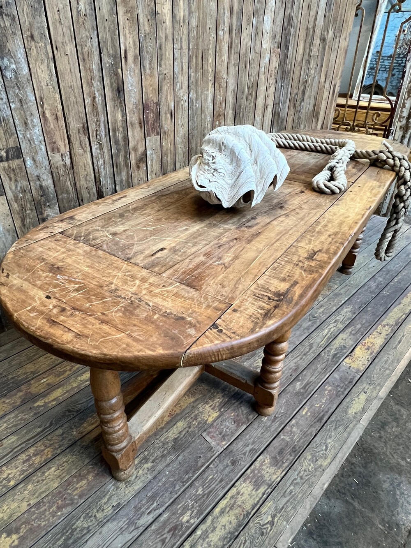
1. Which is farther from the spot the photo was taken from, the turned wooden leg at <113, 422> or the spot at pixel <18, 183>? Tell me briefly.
I think the spot at pixel <18, 183>.
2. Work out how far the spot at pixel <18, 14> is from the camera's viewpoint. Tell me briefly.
Looks like 2.65 metres.
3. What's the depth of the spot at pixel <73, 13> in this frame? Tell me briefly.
The camera is 2.89 metres from the spot at pixel <73, 13>.
